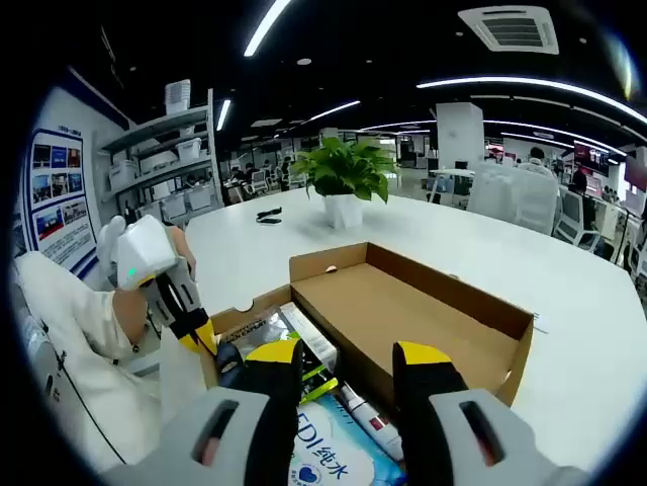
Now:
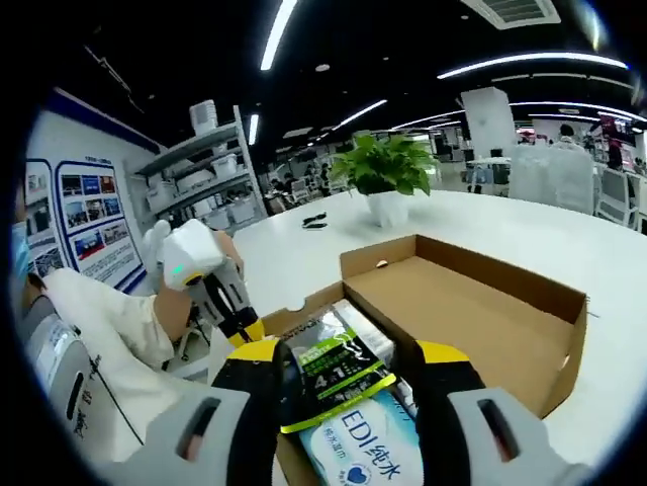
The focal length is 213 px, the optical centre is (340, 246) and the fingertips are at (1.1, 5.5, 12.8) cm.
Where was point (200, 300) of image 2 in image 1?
[152, 299]
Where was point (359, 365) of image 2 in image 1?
[304, 368]
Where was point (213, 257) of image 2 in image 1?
[166, 259]
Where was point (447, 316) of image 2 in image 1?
[390, 327]
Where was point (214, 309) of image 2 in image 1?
[165, 309]
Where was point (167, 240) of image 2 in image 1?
[121, 239]
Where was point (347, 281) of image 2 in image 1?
[295, 285]
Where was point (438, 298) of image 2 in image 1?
[383, 308]
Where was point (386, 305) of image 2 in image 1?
[331, 311]
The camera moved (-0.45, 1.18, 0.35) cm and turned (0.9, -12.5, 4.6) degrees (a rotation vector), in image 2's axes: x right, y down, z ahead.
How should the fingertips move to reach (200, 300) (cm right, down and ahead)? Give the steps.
In image 1: (152, 299)
Lens distortion: too large to triangulate
Depth by eye ≈ 22.2 cm
Right of the camera ≈ -17.8 cm
Down from the camera ≈ 6.8 cm
From the fingertips = (right, down, depth) - fingertips = (-17.8, 6.8, 22.2) - (1.1, 5.5, 12.8) = (-18.9, 1.3, 9.4) cm
Would the fingertips close on that exact spot? no
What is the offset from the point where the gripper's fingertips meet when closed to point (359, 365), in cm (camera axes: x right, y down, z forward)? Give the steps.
In image 1: (304, 368)
Lens distortion: too large to triangulate
Depth by eye ≈ 18.6 cm
Right of the camera ≈ 1.9 cm
Down from the camera ≈ 11.7 cm
From the fingertips = (right, down, depth) - fingertips = (1.9, 11.7, 18.6) - (1.1, 5.5, 12.8) = (0.8, 6.2, 5.8) cm
Would the fingertips close on that exact spot? no
